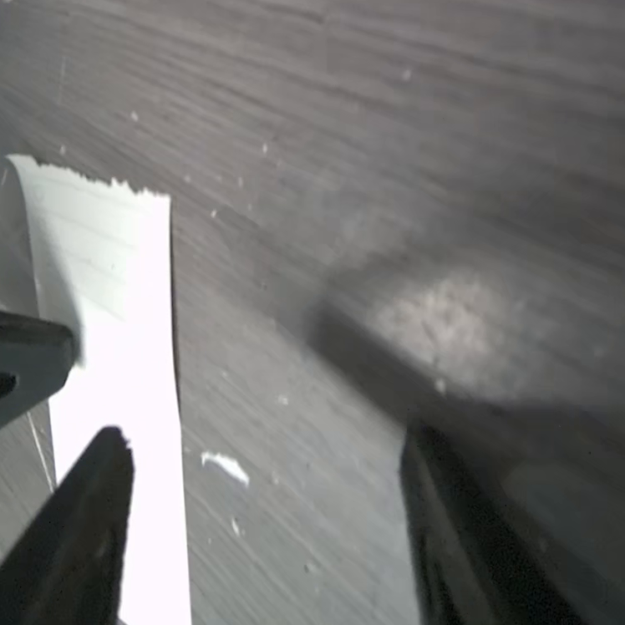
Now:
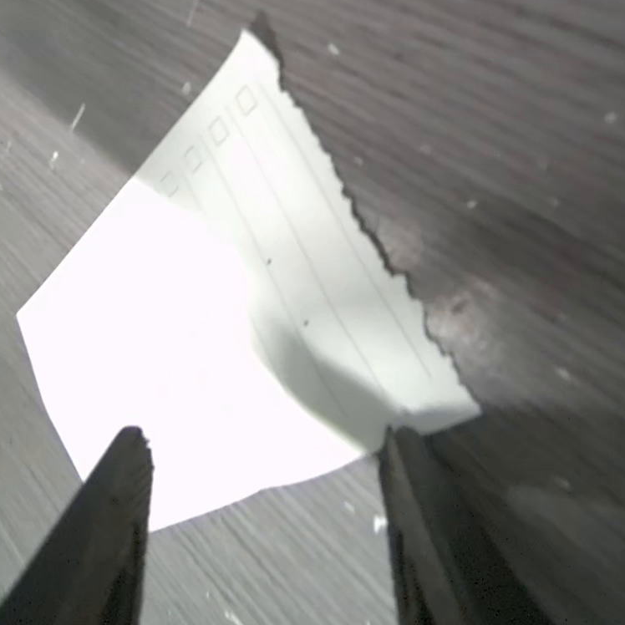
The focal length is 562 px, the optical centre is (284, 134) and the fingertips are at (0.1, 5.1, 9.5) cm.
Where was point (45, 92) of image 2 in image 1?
out of view
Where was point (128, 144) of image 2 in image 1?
[34, 193]
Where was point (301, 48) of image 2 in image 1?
[118, 116]
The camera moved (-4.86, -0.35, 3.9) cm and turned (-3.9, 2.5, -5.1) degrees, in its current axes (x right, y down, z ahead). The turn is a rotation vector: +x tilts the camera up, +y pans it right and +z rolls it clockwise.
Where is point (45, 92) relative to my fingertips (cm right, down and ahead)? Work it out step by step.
Match in image 1: out of view, so can't triangulate
Depth by eye ~ 15.0 cm
Right of the camera = (x - centre x) * depth / focal length = (45 - 284) * 15.0 / 562 = -6.4 cm
Down from the camera = (y - centre y) * depth / focal length = (92 - 134) * 15.0 / 562 = -1.1 cm
Offset = (right, down, depth) - fingertips = (-6.4, -1.1, 15.0) - (0.1, 5.1, 9.5) = (-6.5, -6.2, 5.5) cm
Between the fingers? no
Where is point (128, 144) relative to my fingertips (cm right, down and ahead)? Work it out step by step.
Match in image 1: (34, 193)
Lens distortion: small
With the camera's turn undone = (34, 193) rotated by (3.9, -2.5, 5.1) degrees = (2, 132)
Shift in x = 2 - 128 = -126 px
Pixels from centre = 2 - 284 = -282 px
Depth = (focal length * move right - pixels from centre * move ahead) / shift = (562 * (-4.86) - (-282) * 3.9) / (-126) = (-2731.32 - (-1099.8)) / (-126) = -1631.52 / (-126) = 12.9 cm
Right of the camera = (x - centre x) * depth / focal length = (128 - 284) * 12.9 / 562 = -3.6 cm
Down from the camera = (y - centre y) * depth / focal length = (144 - 134) * 12.9 / 562 = 0.2 cm
Offset = (right, down, depth) - fingertips = (-3.6, 0.2, 12.9) - (0.1, 5.1, 9.5) = (-3.7, -4.9, 3.4) cm
Between the fingers? no
